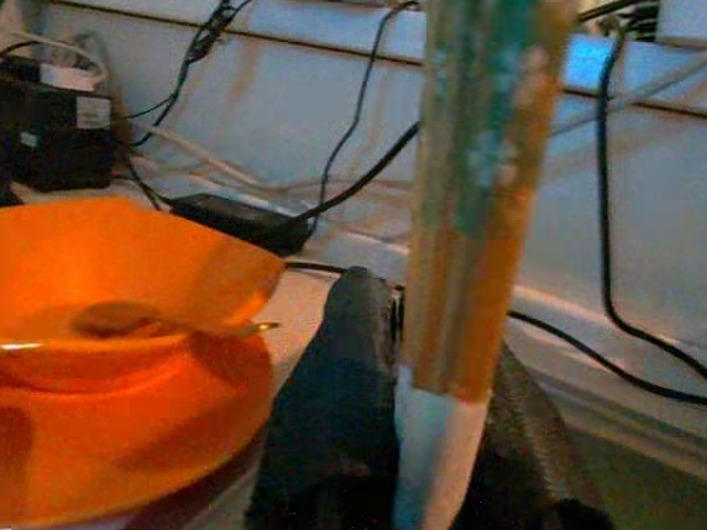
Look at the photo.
Between the surface at (114, 168) and the surface at (324, 89), the greater distance from the camera belongs to the surface at (114, 168).
The distance between the lens and the surface at (121, 152) is 59.8 centimetres.
Of the surface at (45, 299) and the surface at (341, 247), the more remote from the camera is the surface at (341, 247).
The estimated distance from the surface at (55, 512) to the surface at (45, 299) is 16.8 centimetres.
The camera sees the surface at (304, 74) at a depth of 46.8 centimetres.
